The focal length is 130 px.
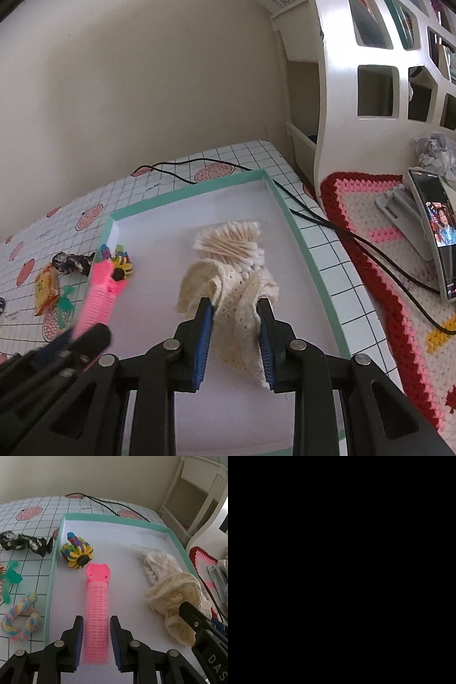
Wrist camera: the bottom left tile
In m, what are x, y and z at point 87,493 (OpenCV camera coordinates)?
(-0.088, -0.293, 0.423)

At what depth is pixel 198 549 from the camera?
11.45 inches

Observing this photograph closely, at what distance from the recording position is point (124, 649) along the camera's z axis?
0.234 feet

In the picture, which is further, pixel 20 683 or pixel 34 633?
pixel 34 633

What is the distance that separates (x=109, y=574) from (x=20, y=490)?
495mm

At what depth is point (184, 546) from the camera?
381 mm

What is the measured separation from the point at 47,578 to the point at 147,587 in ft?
0.474

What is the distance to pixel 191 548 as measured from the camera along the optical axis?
0.289m

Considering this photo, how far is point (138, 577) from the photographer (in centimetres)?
19.4

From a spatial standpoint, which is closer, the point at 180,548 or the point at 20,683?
the point at 20,683

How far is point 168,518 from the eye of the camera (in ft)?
1.472

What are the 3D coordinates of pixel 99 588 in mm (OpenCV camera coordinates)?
(-15, 20, 134)

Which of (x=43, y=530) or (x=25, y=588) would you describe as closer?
(x=25, y=588)

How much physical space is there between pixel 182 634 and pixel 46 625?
0.526ft

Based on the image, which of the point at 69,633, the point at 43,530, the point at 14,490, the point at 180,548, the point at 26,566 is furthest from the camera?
the point at 14,490

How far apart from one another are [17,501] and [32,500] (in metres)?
0.059

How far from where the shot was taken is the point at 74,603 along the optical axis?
147 millimetres

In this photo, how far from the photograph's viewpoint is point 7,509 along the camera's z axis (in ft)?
0.825

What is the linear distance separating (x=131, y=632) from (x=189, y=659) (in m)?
0.110

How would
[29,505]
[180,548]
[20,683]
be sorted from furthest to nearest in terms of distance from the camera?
1. [29,505]
2. [180,548]
3. [20,683]

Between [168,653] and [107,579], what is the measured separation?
9.9cm

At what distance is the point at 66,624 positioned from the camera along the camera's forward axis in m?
0.129

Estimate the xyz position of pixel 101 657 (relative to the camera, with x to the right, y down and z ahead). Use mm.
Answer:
(-9, 76, 95)
